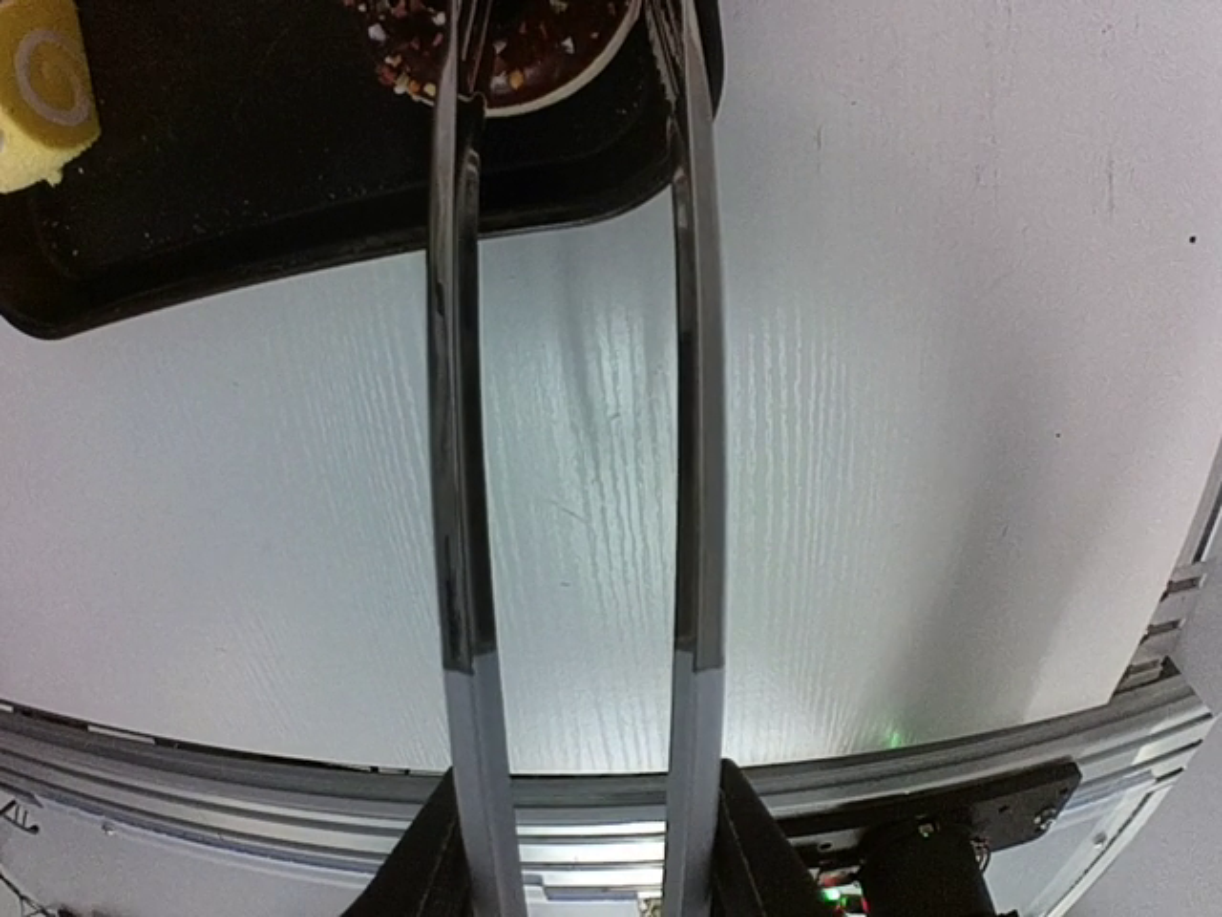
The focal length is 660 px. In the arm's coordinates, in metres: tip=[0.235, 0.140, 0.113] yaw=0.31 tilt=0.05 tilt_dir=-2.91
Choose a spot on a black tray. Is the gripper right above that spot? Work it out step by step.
Black tray: pixel (256, 157)
Spot straight below the gripper: (610, 457)
Gap right in the picture ≈ -0.100 m
Gap up in the picture ≈ 0.097 m
Picture right, in the arm's axes = (cos(yaw), sin(yaw)) = (cos(0.31), sin(0.31)) = (0.952, 0.305)
Picture up, in the arm's axes = (-sin(yaw), cos(yaw)) = (-0.305, 0.952)
Move = gap right × picture right + gap up × picture up = -0.100 × (0.952, 0.305) + 0.097 × (-0.305, 0.952) = (-0.125, 0.062) m
New position = tip + move = (0.235, 0.140) + (-0.125, 0.062) = (0.110, 0.202) m
Length of the move = √((-0.125)² + 0.062²) = 0.140 m
Lined up (within 0.02 m)? 0.140 ≥ 0.02, so no
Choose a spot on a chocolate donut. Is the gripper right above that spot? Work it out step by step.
Chocolate donut: pixel (545, 46)
Spot straight below the gripper: (610, 457)
Gap right in the picture ≈ -0.014 m
Gap up in the picture ≈ 0.116 m
Picture right, in the arm's axes = (cos(yaw), sin(yaw)) = (cos(0.31), sin(0.31)) = (0.952, 0.305)
Picture up, in the arm's axes = (-sin(yaw), cos(yaw)) = (-0.305, 0.952)
Move = gap right × picture right + gap up × picture up = -0.014 × (0.952, 0.305) + 0.116 × (-0.305, 0.952) = (-0.049, 0.106) m
New position = tip + move = (0.235, 0.140) + (-0.049, 0.106) = (0.186, 0.246) m
Length of the move = √((-0.049)² + 0.106²) = 0.117 m
Lined up (within 0.02 m)? 0.117 ≥ 0.02, so no
